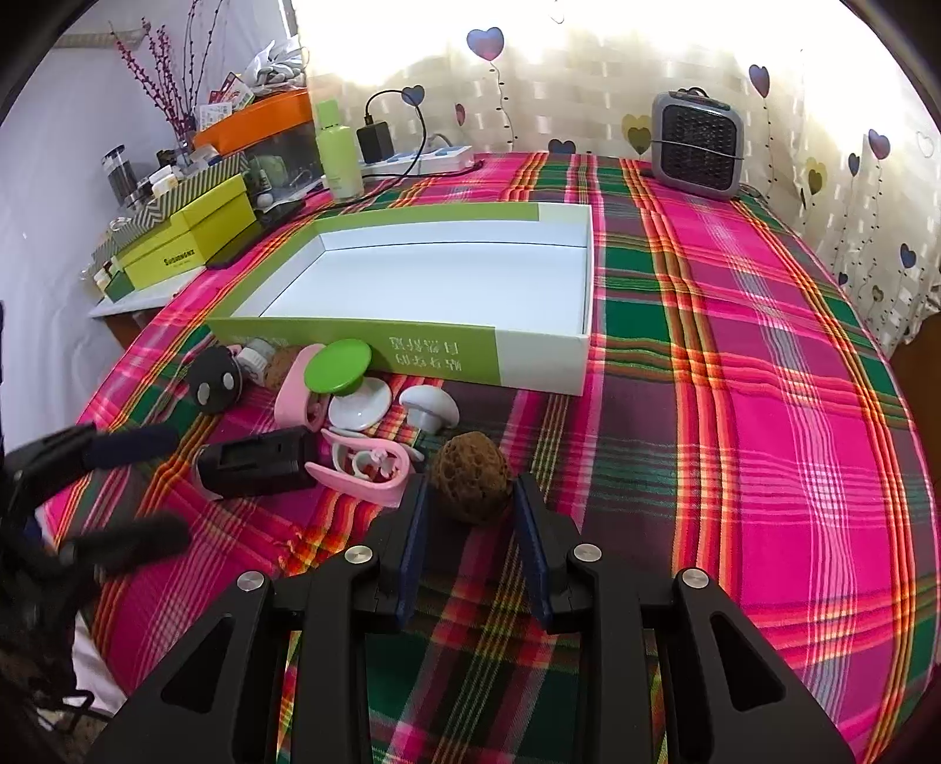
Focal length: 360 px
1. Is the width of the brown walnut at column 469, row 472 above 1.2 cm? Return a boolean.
True
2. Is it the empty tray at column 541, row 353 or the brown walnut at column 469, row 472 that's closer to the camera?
The brown walnut
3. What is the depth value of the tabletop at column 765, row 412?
13.3 cm
